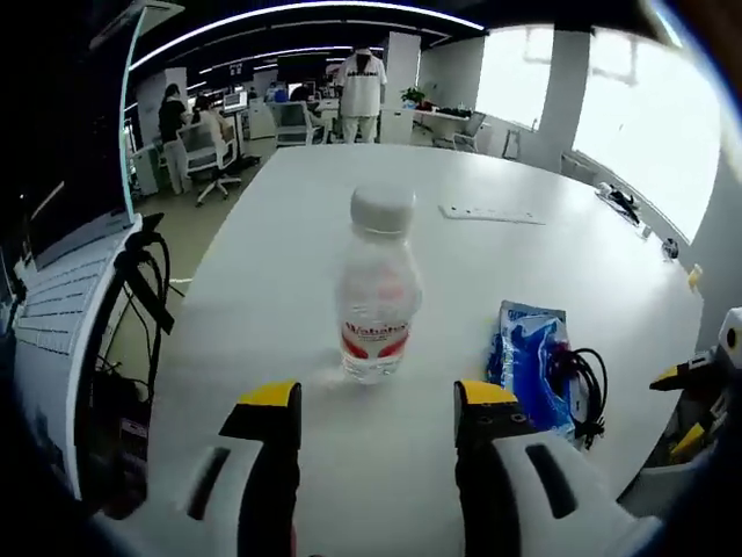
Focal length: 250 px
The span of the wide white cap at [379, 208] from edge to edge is 2.9 centimeters.
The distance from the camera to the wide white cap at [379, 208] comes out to 10.5 centimeters.
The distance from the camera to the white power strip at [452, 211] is 48.2 centimeters.
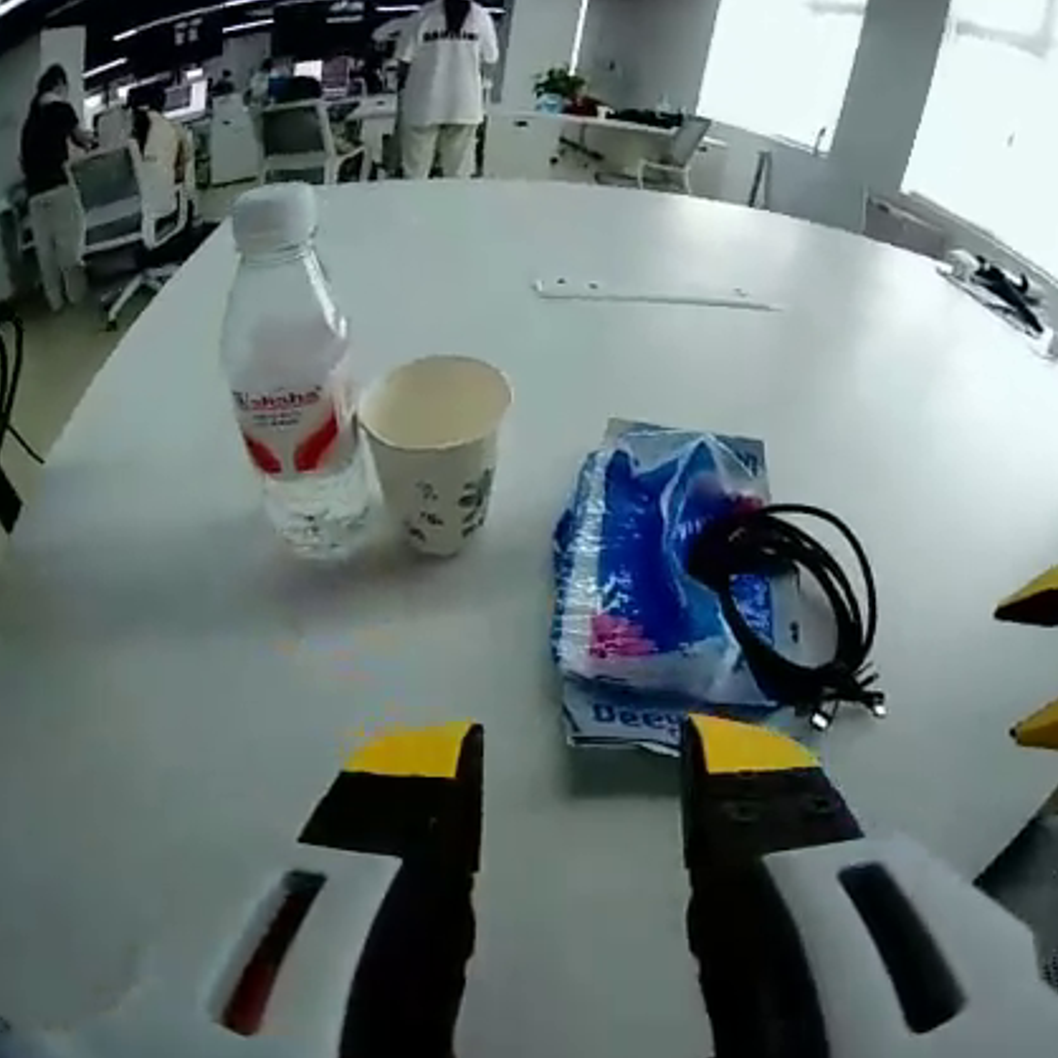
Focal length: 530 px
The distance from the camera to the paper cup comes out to 25.5 centimeters.
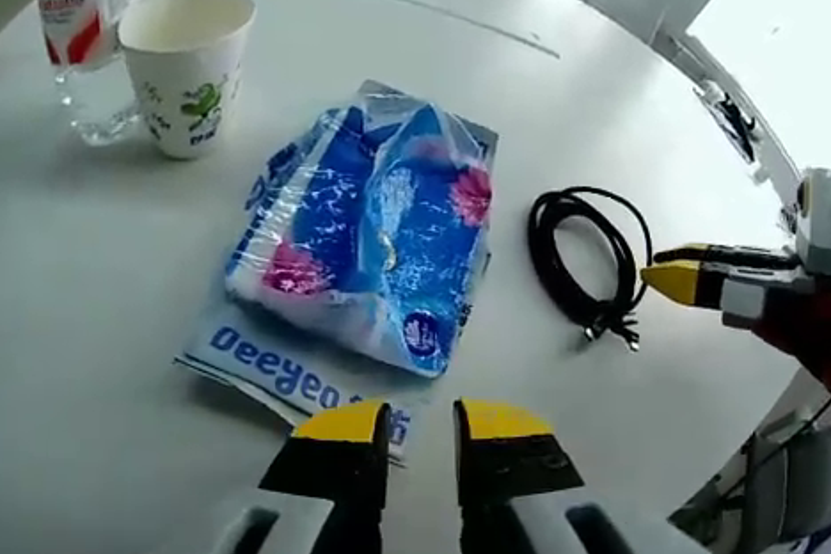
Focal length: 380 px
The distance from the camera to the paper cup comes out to 15.6 centimeters.
